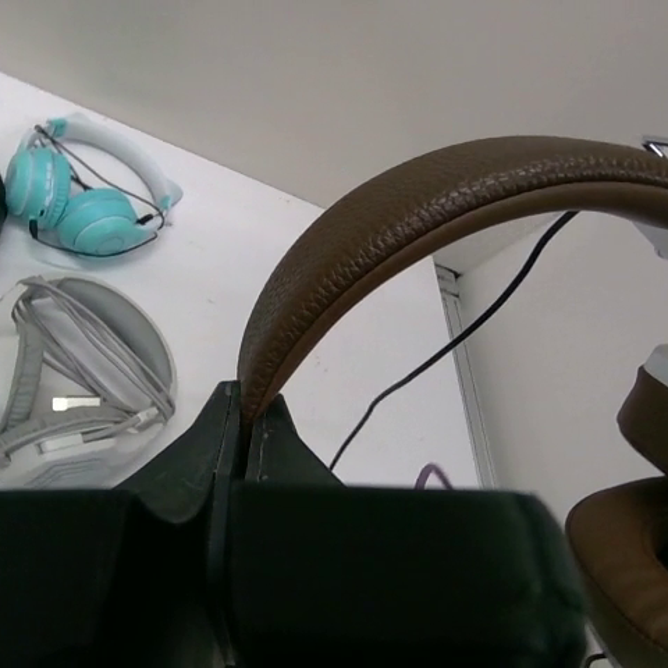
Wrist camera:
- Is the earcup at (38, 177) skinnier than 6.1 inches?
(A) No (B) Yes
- B
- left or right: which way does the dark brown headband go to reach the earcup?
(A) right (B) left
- B
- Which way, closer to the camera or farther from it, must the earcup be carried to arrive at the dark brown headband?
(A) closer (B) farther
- A
